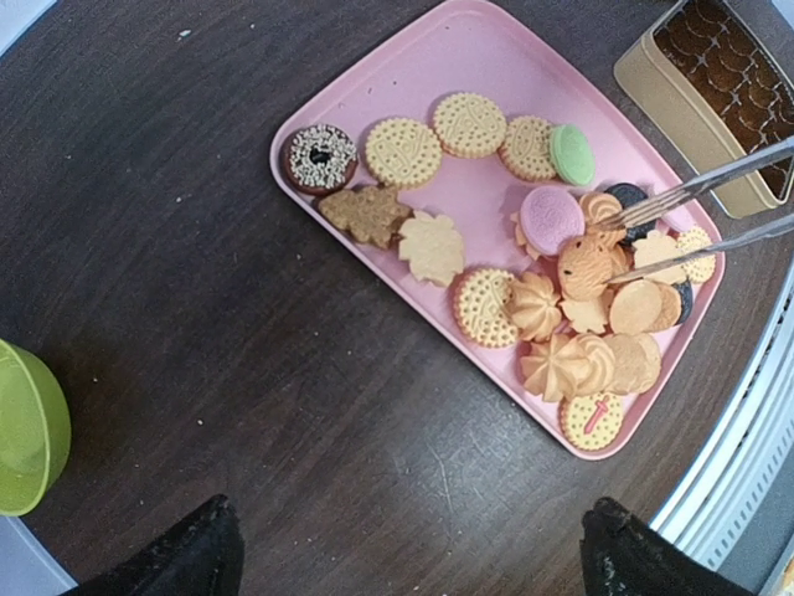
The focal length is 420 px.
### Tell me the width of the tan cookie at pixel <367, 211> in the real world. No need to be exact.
41 mm

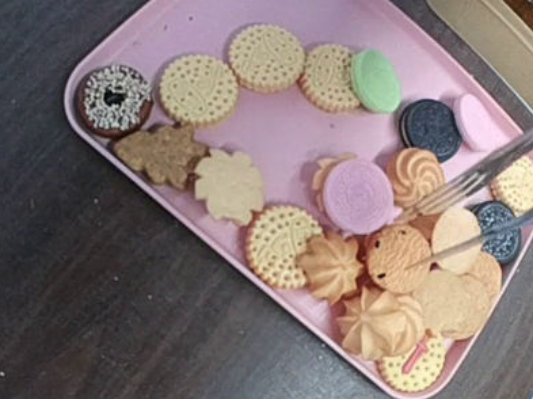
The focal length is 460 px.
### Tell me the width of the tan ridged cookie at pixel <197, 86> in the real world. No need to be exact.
46 mm

